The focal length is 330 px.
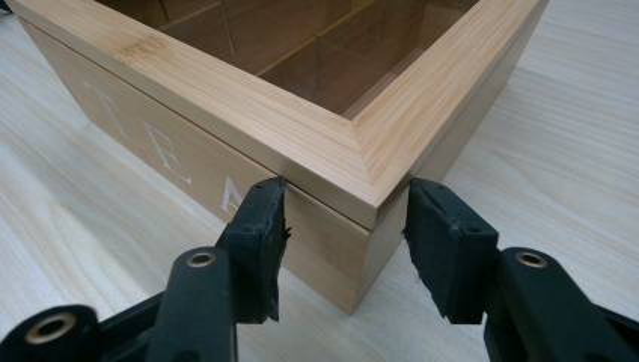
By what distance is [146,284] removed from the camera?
159 mm

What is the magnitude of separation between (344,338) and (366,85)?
18.9 cm

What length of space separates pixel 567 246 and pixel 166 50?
211mm

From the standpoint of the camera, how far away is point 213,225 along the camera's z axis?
7.05 inches

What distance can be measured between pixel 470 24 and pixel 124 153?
0.705 ft

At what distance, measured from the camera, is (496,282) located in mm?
68

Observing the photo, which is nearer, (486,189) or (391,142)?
(391,142)

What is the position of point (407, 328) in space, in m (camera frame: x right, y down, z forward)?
(0.040, 0.066, 0.146)

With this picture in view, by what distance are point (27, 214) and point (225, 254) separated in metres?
0.187

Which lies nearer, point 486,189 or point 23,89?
point 486,189

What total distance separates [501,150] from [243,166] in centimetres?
18.5

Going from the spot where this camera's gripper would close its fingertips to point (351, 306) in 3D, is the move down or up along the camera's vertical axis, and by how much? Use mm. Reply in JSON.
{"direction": "down", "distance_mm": 48}

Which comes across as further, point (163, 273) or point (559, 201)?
point (559, 201)

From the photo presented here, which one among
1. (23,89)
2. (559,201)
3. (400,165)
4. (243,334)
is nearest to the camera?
(400,165)

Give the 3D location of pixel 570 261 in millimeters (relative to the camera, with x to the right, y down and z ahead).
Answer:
(129, 41, 166)

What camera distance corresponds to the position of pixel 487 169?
20.6 centimetres

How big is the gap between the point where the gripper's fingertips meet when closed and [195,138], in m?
0.058

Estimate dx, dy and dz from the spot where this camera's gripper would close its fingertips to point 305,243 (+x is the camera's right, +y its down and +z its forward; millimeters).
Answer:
(-14, 15, 2)

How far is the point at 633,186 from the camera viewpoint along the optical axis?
0.198 metres

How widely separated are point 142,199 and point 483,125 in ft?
0.749

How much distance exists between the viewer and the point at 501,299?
0.066 meters

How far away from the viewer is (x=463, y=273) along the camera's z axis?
2.76 inches

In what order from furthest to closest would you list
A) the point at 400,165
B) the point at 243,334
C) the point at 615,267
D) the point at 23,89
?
the point at 23,89, the point at 615,267, the point at 243,334, the point at 400,165

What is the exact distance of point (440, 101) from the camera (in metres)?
0.098

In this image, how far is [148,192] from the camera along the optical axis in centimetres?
19.4

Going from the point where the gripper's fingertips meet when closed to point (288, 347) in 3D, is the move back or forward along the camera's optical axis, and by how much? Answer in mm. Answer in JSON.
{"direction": "forward", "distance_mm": 28}

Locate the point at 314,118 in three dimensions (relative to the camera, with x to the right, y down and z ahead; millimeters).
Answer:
(-1, -18, 93)
